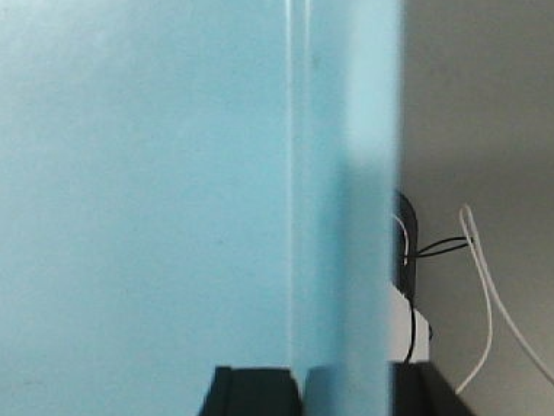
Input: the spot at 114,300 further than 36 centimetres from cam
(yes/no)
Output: no
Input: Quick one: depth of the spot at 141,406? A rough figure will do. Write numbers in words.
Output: nineteen centimetres
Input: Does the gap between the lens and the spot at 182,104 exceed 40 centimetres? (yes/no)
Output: no
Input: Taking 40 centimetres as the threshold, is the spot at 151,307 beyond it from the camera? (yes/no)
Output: no
